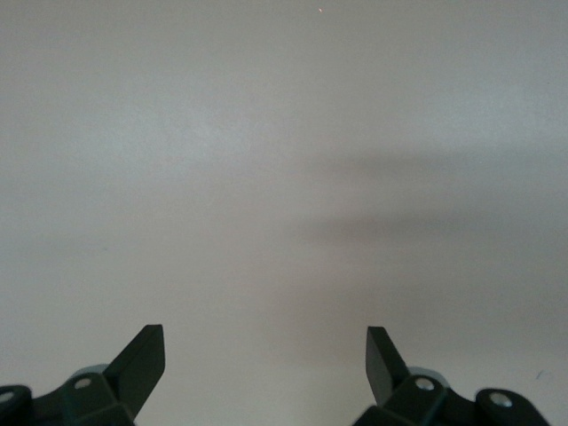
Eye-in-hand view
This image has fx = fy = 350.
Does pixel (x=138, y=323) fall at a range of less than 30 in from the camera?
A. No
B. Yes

B

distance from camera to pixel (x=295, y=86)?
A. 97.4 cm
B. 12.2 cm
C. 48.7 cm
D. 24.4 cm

C

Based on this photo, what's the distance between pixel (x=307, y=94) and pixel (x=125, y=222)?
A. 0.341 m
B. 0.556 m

A

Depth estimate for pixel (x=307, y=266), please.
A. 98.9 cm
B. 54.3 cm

B

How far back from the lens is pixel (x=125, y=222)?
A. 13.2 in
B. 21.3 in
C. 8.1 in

B

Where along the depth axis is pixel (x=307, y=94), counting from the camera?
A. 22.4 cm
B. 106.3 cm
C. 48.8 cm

C

